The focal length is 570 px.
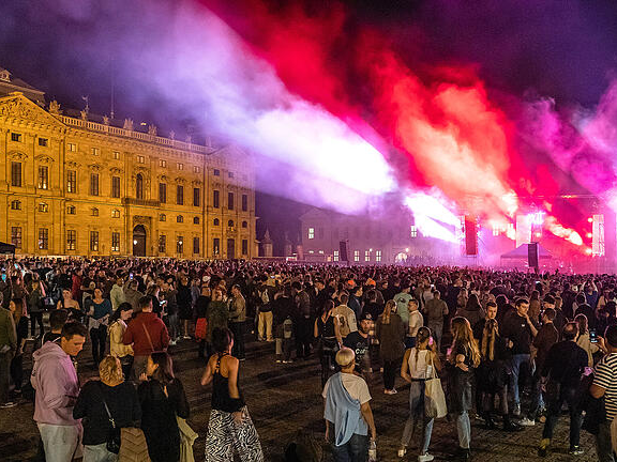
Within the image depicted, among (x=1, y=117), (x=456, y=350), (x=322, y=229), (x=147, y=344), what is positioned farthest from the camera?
(x=322, y=229)

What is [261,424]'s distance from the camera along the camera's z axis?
27.2 ft

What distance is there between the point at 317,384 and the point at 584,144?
5605 cm

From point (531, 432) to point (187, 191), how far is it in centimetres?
6504

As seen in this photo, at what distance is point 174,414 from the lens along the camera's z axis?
5.09 meters

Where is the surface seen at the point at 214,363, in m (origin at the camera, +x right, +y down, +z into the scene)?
(-0.91, 1.29, 5.66)

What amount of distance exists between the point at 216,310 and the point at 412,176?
50.7m

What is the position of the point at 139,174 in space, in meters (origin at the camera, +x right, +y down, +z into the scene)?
(-18.60, -6.22, 64.86)

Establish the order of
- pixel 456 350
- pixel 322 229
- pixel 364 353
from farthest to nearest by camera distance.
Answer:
1. pixel 322 229
2. pixel 364 353
3. pixel 456 350

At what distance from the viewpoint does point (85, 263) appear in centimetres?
3077

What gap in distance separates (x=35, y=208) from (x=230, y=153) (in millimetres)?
26310

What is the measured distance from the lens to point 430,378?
6585 millimetres

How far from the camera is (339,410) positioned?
5.23m

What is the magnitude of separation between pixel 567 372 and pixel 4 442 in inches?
281

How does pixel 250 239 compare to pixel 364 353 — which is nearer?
pixel 364 353

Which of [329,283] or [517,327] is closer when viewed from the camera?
[517,327]

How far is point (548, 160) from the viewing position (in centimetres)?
5982

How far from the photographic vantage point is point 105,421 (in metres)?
4.87

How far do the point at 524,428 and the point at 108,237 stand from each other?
5779 cm

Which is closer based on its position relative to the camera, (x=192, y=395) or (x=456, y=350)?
(x=456, y=350)

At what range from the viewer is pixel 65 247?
56.3m

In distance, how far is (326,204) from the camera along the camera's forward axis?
73706 millimetres

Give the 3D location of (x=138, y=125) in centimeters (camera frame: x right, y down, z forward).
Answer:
(-2002, -1249, 6938)
